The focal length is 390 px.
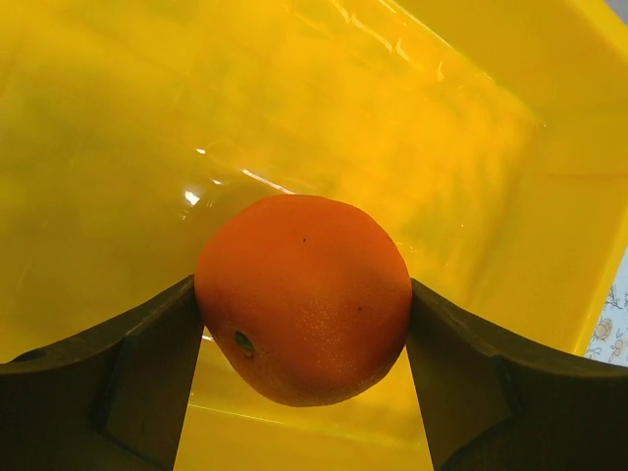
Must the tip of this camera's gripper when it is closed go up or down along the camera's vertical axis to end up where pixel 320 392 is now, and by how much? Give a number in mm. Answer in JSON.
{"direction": "down", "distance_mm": 28}

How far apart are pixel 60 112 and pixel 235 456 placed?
0.163 meters

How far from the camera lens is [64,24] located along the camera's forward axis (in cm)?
14.2

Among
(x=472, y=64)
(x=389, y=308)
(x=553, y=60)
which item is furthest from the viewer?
(x=472, y=64)

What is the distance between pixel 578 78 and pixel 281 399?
0.644 ft

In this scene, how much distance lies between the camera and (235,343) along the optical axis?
0.121 m

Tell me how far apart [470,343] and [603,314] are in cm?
27.8

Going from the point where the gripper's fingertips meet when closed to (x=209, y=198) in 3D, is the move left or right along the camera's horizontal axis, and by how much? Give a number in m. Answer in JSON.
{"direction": "left", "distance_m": 0.041}

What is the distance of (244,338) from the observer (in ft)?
0.385

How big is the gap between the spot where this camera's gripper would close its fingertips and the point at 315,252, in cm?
3.7

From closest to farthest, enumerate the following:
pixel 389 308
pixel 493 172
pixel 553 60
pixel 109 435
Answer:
1. pixel 109 435
2. pixel 389 308
3. pixel 553 60
4. pixel 493 172

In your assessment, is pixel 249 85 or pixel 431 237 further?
pixel 431 237

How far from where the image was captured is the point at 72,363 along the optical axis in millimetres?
66

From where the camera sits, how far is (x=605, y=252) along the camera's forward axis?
7.27 inches

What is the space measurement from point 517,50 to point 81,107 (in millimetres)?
193

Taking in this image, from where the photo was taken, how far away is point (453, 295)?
0.226 metres

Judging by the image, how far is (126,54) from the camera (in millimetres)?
150

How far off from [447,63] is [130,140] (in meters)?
0.161

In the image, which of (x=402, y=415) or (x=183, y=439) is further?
(x=402, y=415)

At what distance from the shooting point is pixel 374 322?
11.5 cm

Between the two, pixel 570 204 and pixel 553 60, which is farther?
pixel 570 204

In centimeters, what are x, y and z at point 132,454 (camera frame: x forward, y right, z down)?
(8.8, -4.0, 5.0)

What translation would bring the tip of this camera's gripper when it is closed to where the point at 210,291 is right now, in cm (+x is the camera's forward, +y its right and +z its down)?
(-2.7, -2.9, -0.1)

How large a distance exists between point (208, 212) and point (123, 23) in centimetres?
8.1

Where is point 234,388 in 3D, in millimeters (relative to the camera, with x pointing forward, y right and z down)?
(185, -35, 72)

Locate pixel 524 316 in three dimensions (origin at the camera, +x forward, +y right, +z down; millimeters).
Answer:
(204, 117, 41)

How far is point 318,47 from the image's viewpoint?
0.581 ft
